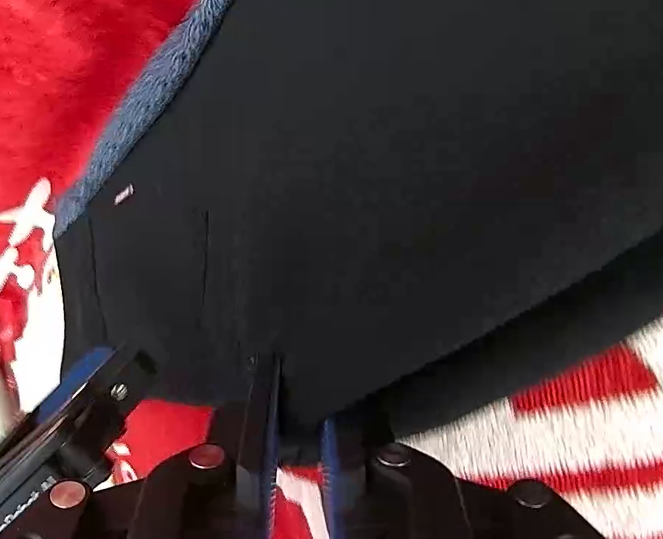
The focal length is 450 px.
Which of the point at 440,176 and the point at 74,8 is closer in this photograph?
the point at 440,176

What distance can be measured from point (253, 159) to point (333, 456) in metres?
0.131

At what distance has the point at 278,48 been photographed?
171 mm

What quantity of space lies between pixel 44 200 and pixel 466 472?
532 mm

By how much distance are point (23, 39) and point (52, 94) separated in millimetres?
66

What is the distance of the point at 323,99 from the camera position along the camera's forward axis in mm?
153

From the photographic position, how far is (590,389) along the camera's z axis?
0.096 m

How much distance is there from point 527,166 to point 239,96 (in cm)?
13.5

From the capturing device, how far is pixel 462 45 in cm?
11.4

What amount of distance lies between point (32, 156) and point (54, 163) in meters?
0.027

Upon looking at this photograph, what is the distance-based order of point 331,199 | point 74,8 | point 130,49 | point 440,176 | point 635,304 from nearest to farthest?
point 635,304, point 440,176, point 331,199, point 74,8, point 130,49

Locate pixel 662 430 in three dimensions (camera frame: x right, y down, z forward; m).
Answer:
(0.079, 0.038, 0.082)

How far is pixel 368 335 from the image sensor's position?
5.44 inches

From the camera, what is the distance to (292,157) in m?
0.167

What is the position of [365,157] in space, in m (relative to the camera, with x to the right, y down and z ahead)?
(0.011, -0.036, 0.143)

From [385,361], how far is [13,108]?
36.1 centimetres

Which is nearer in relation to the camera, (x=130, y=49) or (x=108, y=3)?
(x=108, y=3)

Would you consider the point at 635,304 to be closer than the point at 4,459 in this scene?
Yes

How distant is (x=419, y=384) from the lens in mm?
130

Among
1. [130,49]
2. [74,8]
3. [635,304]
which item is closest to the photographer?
[635,304]

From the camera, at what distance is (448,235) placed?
0.408 feet

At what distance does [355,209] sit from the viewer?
5.80 inches

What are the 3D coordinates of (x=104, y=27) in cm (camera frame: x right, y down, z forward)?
(-15.0, -16.3, 24.7)
